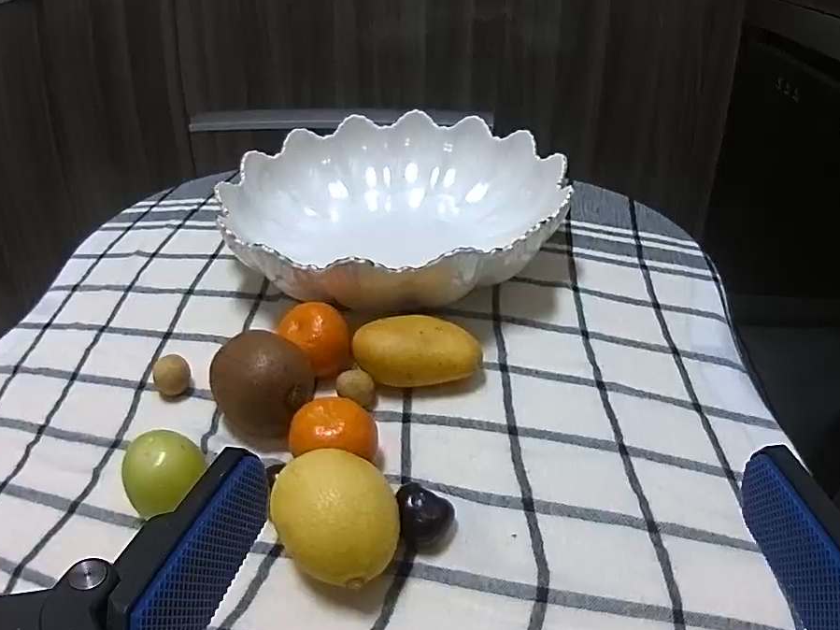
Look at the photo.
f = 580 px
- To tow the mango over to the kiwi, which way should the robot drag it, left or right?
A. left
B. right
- A
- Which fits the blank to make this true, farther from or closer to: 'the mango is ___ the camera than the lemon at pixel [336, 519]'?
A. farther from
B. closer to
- A
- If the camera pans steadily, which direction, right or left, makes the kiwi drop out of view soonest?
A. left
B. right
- B
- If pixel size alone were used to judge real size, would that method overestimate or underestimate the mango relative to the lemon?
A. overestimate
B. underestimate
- B
